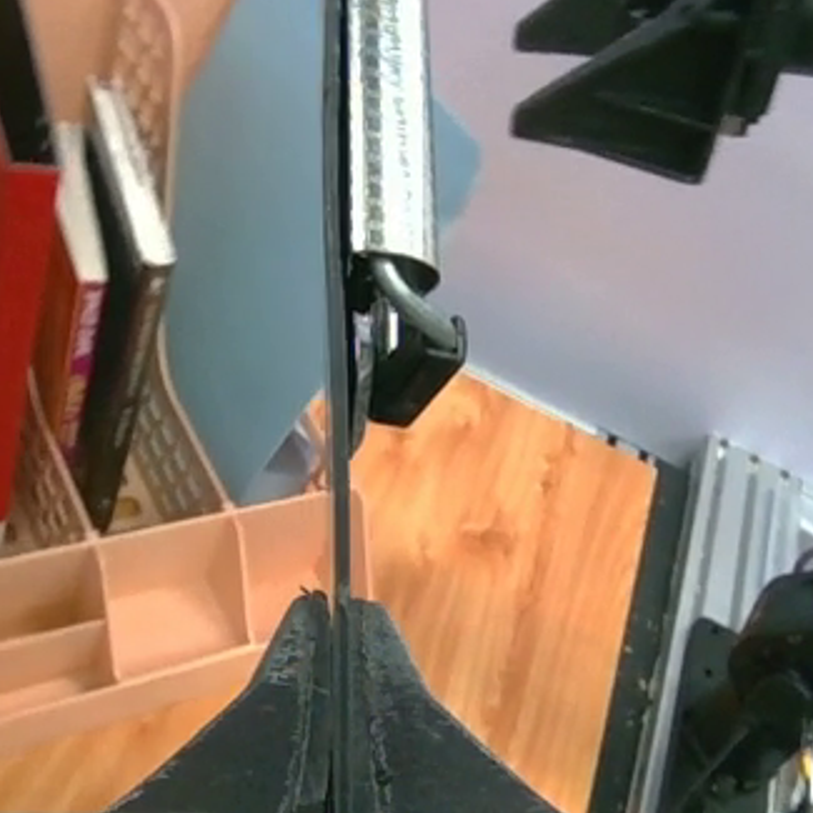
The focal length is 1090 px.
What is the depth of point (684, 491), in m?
0.906
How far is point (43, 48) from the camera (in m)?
0.604
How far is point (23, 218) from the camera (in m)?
0.401
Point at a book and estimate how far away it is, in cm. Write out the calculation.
Pixel: (121, 168)
Endpoints: (119, 492), (132, 119)
Span in pixels = sqrt((132 - 119)**2 + (492 - 119)**2) = 373 px
Real span ~ 20.7 cm
Depth = focal length * real span / span in pixels = 1090 * 20.7 / 373 = 60.5 cm
